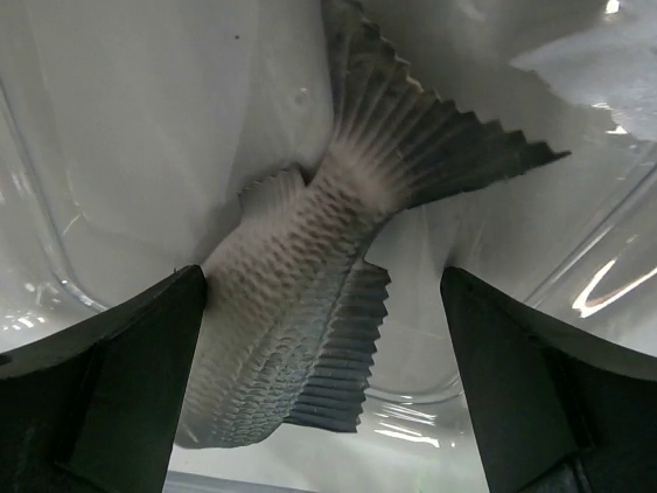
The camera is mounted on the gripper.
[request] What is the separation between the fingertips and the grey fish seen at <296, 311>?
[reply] The gap between the jaw tips and the grey fish seen at <296, 311> is about 2.1 cm.
